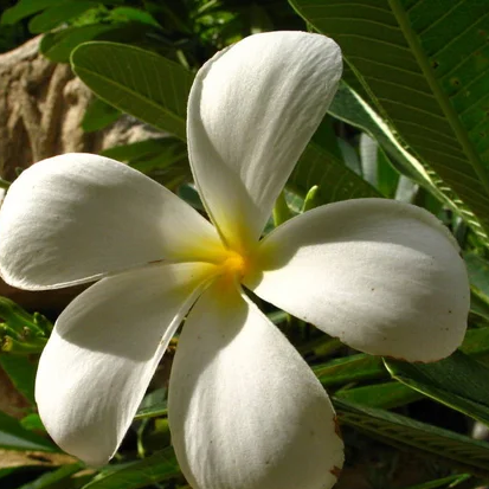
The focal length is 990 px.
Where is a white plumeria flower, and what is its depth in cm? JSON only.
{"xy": [205, 274], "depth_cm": 18.1}
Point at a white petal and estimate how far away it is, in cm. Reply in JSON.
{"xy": [248, 411], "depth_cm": 15.8}
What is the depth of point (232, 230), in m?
0.18
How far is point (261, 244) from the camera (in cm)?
17.5
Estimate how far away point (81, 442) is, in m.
0.17
